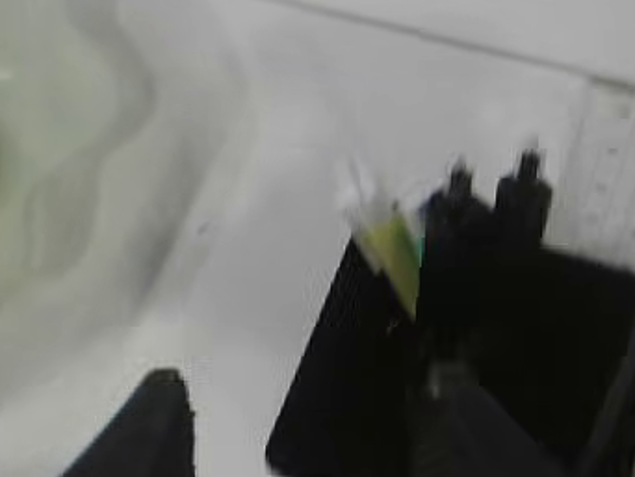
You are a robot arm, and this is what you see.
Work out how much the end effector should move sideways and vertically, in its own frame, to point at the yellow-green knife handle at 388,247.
Right 2.3 cm, down 2.3 cm
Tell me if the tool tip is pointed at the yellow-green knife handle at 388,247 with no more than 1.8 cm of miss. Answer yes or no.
No
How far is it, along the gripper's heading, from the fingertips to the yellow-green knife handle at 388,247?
Roughly 8.6 cm
